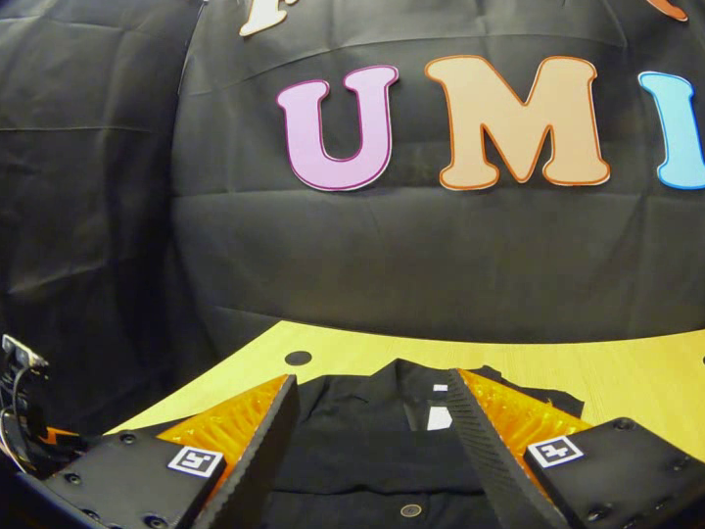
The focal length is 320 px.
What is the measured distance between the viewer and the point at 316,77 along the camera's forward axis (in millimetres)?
649

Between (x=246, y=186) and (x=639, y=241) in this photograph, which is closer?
(x=639, y=241)

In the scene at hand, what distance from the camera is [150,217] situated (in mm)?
871

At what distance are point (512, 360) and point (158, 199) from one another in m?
1.080

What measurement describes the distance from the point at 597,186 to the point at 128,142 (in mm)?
1214

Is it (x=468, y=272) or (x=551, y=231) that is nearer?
(x=551, y=231)

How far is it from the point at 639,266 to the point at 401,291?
1.760 ft

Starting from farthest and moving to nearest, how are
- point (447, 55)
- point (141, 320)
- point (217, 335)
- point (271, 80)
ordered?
1. point (217, 335)
2. point (141, 320)
3. point (271, 80)
4. point (447, 55)

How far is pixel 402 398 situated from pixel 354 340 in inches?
9.22

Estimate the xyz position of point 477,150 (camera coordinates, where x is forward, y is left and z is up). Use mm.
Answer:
(561, -242, 254)

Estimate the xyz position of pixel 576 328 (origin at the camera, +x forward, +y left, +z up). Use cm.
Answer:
(55.4, -47.4, -15.4)

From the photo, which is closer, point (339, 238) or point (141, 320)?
point (339, 238)

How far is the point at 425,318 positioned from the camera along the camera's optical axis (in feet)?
2.287

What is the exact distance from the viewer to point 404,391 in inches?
18.50

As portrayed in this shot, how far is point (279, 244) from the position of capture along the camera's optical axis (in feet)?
2.638

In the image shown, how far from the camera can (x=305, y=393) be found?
0.486 meters

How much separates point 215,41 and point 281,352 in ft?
3.532

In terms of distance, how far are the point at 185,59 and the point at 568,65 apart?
1.149 m

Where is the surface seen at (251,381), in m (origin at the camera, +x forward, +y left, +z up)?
(0.529, 0.185, -0.239)

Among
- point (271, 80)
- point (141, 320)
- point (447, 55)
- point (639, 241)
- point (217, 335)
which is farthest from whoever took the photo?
point (217, 335)

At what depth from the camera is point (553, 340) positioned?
22.88 inches

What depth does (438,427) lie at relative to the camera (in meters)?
0.368

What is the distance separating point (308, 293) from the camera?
2.640 feet
